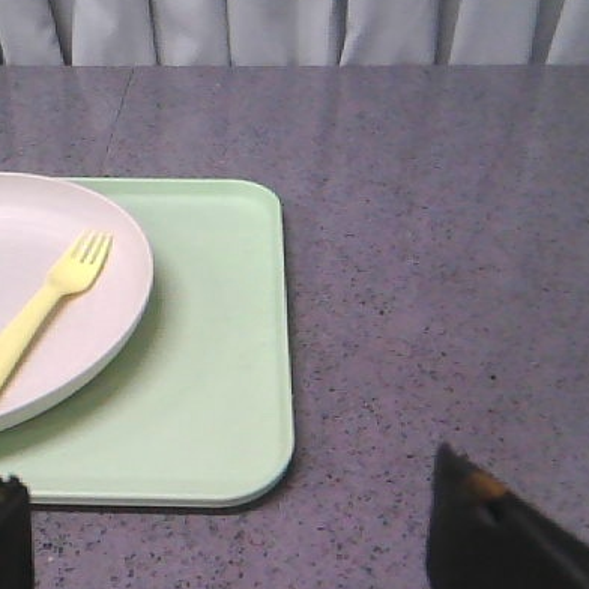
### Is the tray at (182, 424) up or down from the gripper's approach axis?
down

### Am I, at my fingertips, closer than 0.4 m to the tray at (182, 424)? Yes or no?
yes

